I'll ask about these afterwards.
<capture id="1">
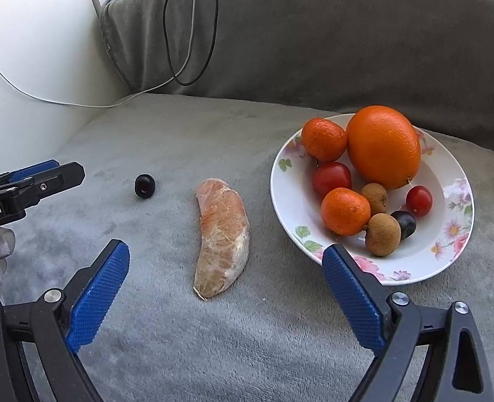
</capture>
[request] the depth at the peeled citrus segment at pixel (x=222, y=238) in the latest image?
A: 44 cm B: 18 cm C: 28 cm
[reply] B
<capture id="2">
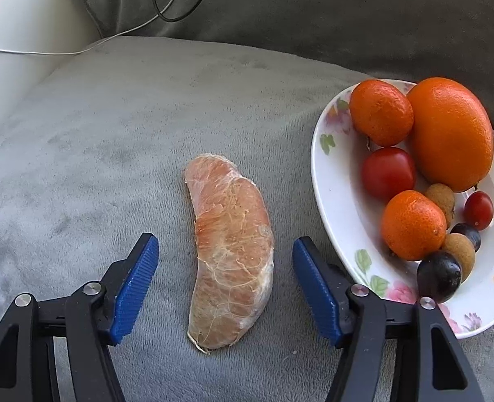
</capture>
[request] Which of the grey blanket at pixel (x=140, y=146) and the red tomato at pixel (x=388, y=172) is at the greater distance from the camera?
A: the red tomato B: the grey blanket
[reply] B
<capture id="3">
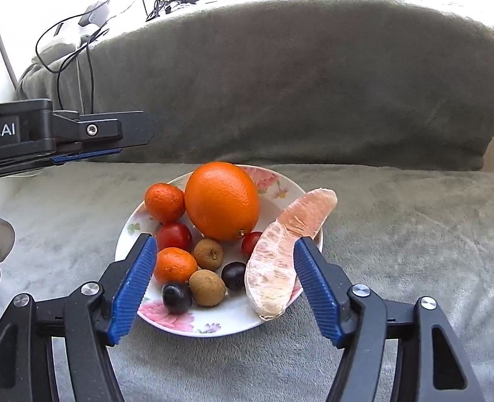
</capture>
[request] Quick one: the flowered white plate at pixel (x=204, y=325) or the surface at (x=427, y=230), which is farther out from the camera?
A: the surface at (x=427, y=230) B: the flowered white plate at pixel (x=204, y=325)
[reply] A
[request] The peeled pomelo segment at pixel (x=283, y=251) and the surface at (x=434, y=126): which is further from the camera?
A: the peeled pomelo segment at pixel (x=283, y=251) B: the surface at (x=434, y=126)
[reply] B
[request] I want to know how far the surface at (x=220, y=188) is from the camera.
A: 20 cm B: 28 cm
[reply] A
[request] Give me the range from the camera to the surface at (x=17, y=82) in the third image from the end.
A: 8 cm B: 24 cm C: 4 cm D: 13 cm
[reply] B
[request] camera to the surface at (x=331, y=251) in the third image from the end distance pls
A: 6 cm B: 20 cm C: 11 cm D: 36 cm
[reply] C
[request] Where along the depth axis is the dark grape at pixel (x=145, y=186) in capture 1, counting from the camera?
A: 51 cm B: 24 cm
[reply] B
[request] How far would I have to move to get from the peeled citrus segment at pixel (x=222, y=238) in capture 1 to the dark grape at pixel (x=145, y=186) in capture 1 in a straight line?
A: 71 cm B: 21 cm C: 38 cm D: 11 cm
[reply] D
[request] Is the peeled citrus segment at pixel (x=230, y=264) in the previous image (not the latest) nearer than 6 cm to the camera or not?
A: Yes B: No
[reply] B
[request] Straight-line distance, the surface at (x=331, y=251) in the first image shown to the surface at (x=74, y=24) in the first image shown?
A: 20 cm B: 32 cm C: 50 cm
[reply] C
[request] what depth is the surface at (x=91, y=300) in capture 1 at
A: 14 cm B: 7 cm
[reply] B
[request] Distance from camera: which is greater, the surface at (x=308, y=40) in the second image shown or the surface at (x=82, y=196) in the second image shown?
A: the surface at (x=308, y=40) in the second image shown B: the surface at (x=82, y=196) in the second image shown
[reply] A
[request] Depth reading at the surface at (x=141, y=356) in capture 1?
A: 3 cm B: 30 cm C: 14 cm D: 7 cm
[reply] C
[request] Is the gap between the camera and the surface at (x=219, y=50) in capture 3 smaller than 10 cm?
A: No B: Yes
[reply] A
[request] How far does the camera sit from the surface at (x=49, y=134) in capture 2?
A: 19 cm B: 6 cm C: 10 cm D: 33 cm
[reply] A
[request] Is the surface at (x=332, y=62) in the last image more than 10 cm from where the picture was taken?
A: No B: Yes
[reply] B
